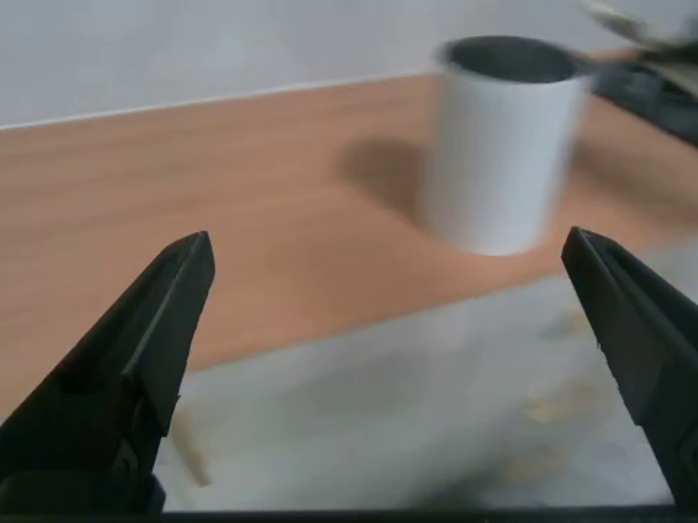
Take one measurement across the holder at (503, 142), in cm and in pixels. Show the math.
Physical size ≈ 22.8 cm
Opposite edges: (489, 254), (518, 36)
Size in the image = sqrt((518 - 489)^2 + (254 - 36)^2) = 220 px
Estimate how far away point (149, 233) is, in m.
0.56
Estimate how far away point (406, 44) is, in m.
0.94
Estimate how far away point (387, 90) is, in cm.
90.0
